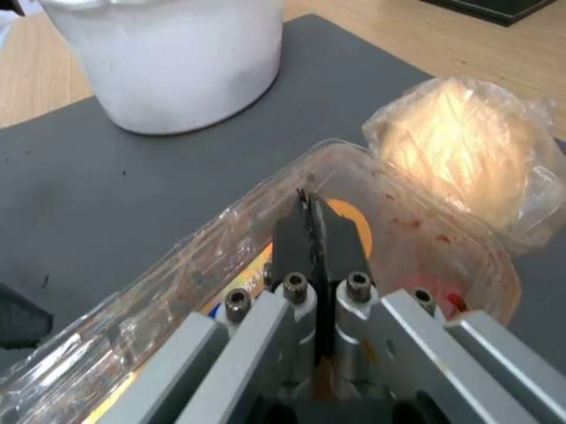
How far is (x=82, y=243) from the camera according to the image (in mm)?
188

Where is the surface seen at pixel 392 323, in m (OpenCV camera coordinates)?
(0.028, 0.021, 0.073)

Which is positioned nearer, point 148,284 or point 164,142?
point 148,284

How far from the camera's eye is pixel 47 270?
0.178m

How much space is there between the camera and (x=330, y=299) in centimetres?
9.5

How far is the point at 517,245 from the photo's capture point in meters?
0.137

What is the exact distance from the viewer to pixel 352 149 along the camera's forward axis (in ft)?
0.644

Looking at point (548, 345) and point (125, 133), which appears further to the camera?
point (125, 133)

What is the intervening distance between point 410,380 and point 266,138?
191 mm

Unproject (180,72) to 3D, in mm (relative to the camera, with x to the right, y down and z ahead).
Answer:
(-79, -80, 217)

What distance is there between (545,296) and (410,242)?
0.063 m

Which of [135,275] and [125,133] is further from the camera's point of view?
[125,133]

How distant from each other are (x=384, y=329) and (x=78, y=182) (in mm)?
250

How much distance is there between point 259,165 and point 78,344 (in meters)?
0.136

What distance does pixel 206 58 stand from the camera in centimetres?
22.1

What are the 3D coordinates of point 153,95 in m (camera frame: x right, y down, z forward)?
(-0.102, -0.069, 0.224)

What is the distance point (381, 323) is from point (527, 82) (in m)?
0.286

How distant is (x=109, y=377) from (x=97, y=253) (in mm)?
74

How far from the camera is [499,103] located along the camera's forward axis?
13.3cm

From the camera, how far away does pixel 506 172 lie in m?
0.127

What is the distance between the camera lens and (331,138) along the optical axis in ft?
0.745

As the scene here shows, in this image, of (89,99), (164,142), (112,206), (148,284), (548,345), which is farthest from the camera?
(89,99)

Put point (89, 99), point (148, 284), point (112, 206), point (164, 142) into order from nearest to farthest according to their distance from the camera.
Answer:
point (148, 284)
point (112, 206)
point (164, 142)
point (89, 99)
